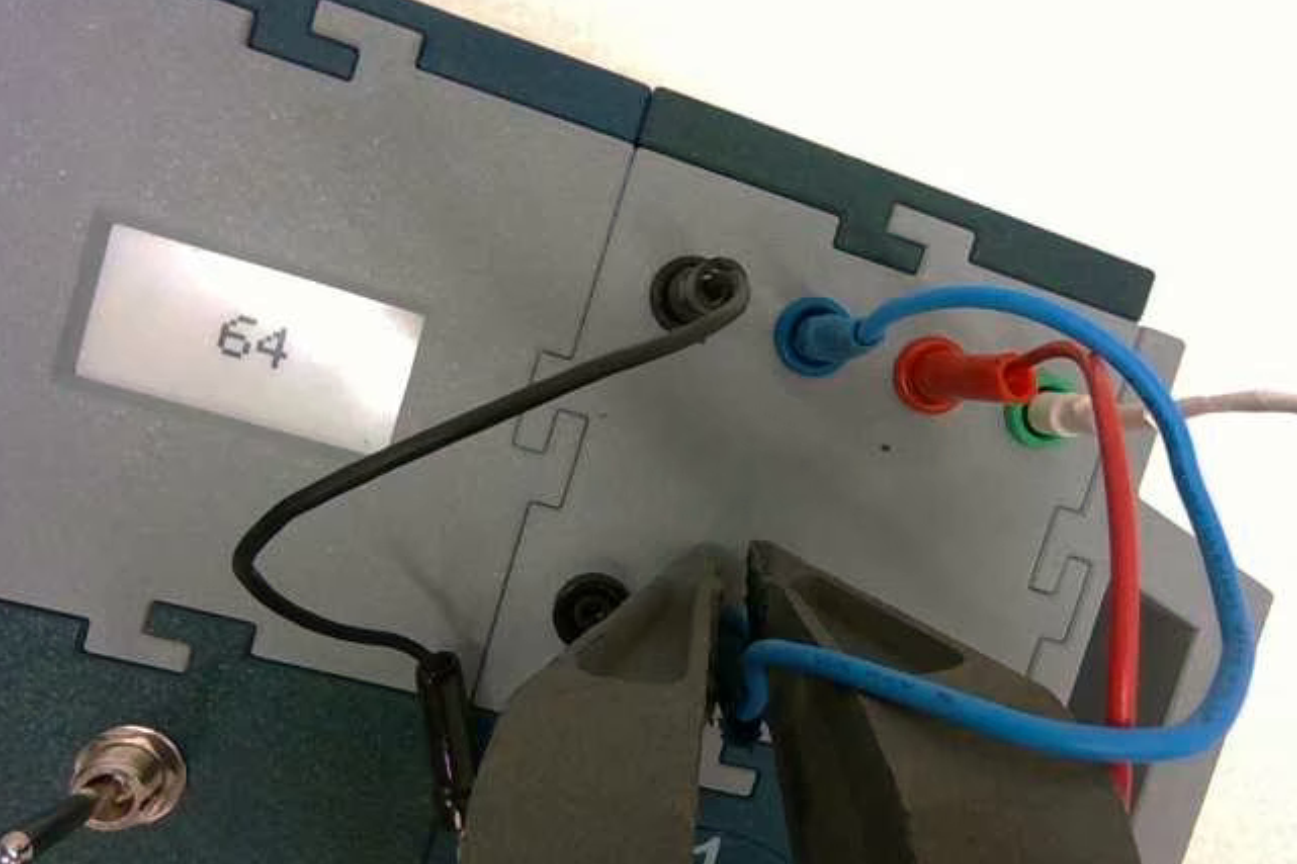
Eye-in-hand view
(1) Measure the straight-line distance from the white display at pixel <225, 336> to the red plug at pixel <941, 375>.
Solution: 5 inches
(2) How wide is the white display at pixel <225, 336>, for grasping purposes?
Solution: 1 inch
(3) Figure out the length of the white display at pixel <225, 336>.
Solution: 2 inches
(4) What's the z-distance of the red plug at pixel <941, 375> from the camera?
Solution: 6 inches
